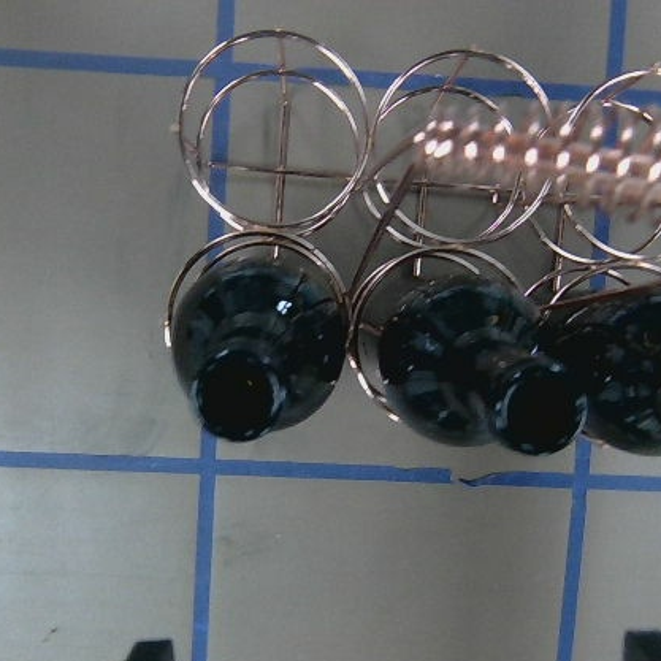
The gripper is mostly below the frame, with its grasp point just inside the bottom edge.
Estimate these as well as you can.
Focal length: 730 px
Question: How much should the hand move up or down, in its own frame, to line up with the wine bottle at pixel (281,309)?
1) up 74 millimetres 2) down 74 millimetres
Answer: 1

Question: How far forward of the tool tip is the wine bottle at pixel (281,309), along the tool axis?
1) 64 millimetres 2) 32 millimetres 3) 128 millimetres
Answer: 3

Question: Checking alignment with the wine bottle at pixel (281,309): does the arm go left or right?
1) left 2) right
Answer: 1

